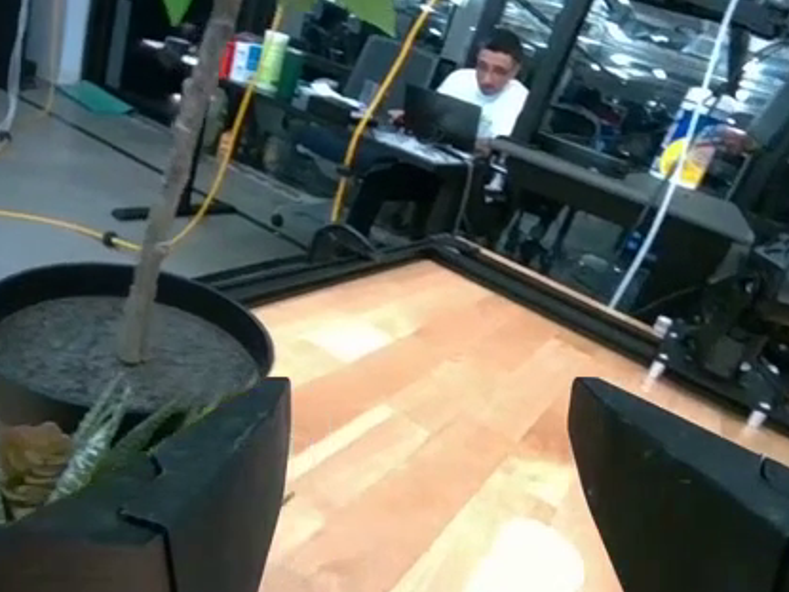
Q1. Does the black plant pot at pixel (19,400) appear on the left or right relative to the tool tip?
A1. Hmm, left.

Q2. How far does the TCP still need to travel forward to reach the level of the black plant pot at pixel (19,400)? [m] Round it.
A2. Something like 0.08 m.

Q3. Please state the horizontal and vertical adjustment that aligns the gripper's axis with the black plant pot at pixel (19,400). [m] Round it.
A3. Go 0.12 m left and 0.05 m down.

